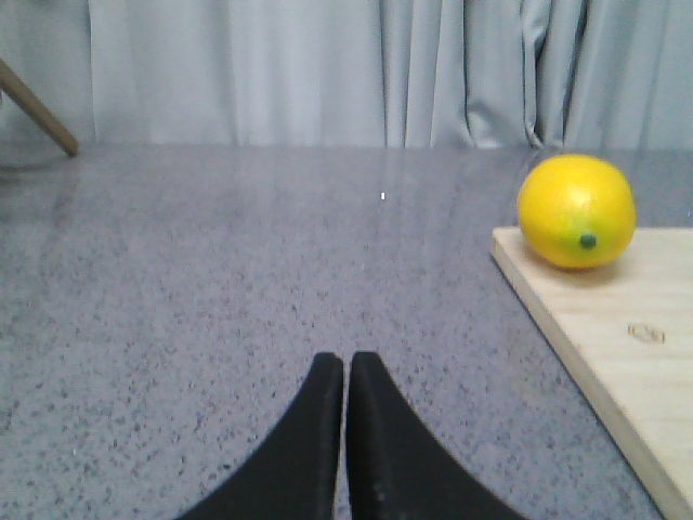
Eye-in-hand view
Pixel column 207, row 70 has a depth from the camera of 0.671 m.
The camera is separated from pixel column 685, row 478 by 0.185 m.
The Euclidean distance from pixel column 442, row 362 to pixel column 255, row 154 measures 0.455 m.
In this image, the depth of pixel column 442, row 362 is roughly 0.275 m.
